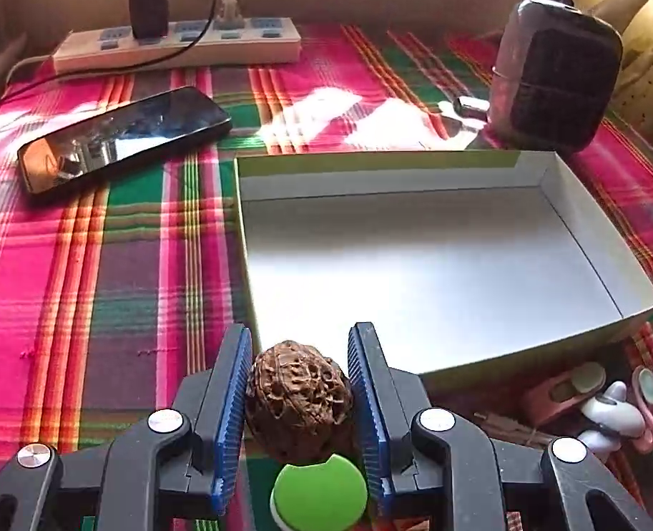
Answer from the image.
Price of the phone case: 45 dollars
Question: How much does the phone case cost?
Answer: 45 dollars

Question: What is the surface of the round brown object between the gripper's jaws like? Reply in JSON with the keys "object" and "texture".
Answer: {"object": "round brown object", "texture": "rough and deeply wrinkled"}

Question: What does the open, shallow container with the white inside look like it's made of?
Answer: Cardboard, it seems

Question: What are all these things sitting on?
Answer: They are on a colourful plaid cloth with pink, green and orange stripes.

Question: Point (x=558, y=5) nearer to the lens than the walnut located at (x=297, y=398)?
Answer: No.

Question: Camera-to-point (x=187, y=314) range? Round it. Tell me briefly.
Answer: Looks like 22 centimeters.

Question: When you look at this photo, can you tell me which of the two, the box located at (x=440, y=267) or point (x=463, y=93), is positioned farther away from the camera that took it? Tell me briefly.
Answer: Point (x=463, y=93) is further.

